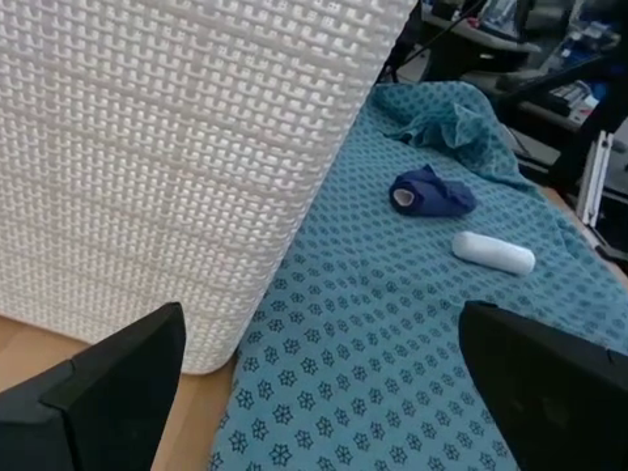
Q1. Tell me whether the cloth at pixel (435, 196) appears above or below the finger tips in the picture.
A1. In the picture, the cloth at pixel (435, 196) is above the finger tips.

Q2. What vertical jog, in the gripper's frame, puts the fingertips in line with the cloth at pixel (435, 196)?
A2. The up/down offset of the cloth at pixel (435, 196) from the tool axis, in the gripper frame, is 0.052 metres down.

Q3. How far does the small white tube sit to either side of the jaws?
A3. Roughly 0.185 metres right for the small white tube.

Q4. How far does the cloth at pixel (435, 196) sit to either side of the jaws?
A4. Roughly 0.150 metres right for the cloth at pixel (435, 196).

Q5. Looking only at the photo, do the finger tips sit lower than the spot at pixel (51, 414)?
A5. No.

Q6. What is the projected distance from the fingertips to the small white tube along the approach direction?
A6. That'd be 0.275 metres.

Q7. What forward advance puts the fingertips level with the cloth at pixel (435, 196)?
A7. The cloth at pixel (435, 196): 0.333 metres.

